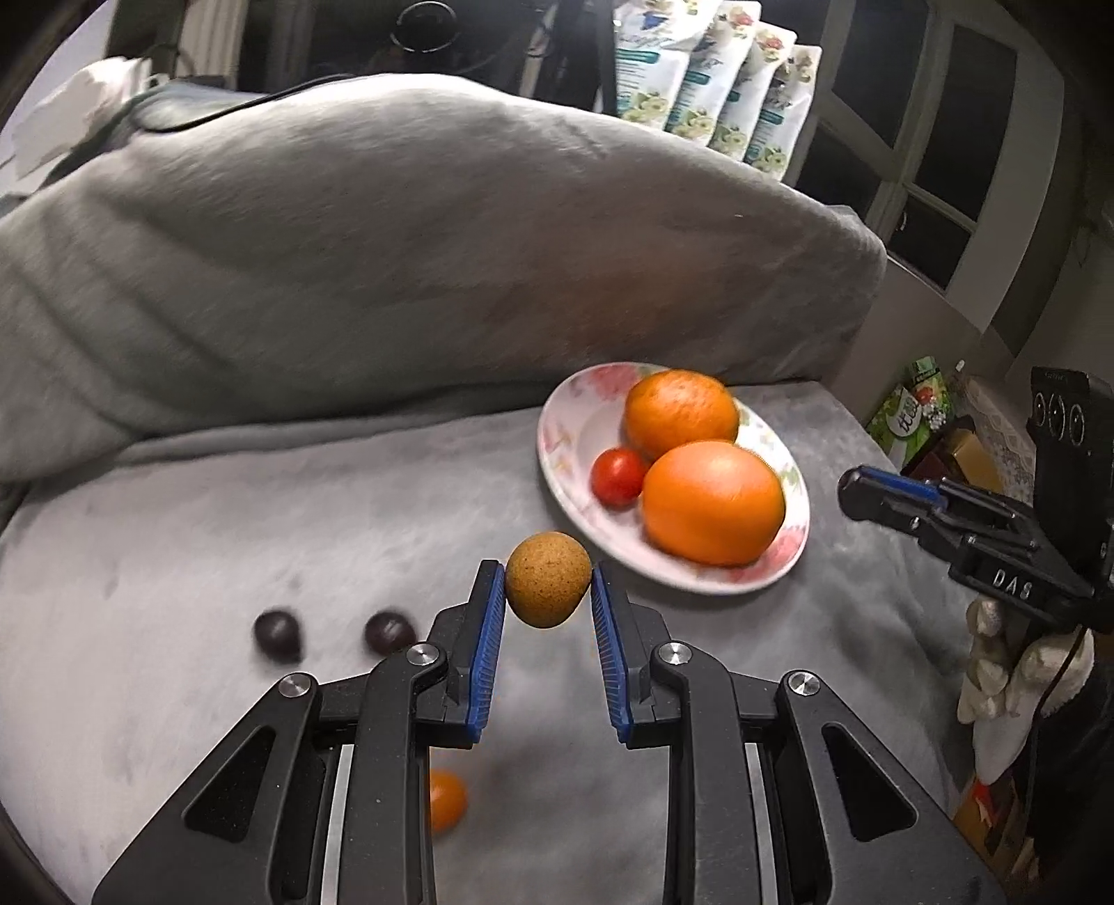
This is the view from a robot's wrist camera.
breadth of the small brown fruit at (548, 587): 27 mm.
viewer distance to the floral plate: 242 mm.
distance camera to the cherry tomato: 227 mm.
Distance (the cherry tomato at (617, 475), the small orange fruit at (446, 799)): 175 mm.
